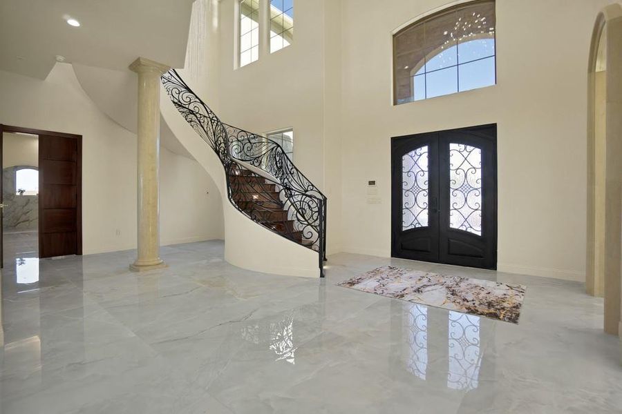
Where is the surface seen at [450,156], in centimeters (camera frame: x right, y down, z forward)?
(248, -89, 551)

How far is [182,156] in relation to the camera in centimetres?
809

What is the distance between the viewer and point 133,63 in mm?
4828

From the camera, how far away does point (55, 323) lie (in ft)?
9.16

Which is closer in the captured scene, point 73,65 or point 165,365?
point 165,365

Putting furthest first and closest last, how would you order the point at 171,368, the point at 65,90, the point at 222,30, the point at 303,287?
the point at 222,30 > the point at 65,90 > the point at 303,287 > the point at 171,368

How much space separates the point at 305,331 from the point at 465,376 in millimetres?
1233

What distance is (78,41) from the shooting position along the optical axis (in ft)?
13.6

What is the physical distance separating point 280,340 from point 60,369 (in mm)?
1464

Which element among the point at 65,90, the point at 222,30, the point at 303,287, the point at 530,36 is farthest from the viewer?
the point at 222,30

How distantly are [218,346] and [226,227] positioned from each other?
10.6 feet

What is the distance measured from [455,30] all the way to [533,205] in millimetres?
3397

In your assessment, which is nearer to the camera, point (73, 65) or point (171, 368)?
point (171, 368)

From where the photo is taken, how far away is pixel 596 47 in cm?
356

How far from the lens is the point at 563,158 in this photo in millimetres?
4508

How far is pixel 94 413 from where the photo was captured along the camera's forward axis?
1.62 metres

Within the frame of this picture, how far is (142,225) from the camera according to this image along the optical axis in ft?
16.2

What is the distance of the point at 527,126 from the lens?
4.79 m

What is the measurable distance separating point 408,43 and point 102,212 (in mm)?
7242

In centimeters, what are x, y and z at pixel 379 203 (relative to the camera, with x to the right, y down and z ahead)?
(139, -6, 633)

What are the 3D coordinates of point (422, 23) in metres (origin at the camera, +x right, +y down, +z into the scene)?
(2.15, -3.54, 5.98)

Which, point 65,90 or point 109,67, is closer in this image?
point 109,67

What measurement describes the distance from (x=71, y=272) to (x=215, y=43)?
7349 mm
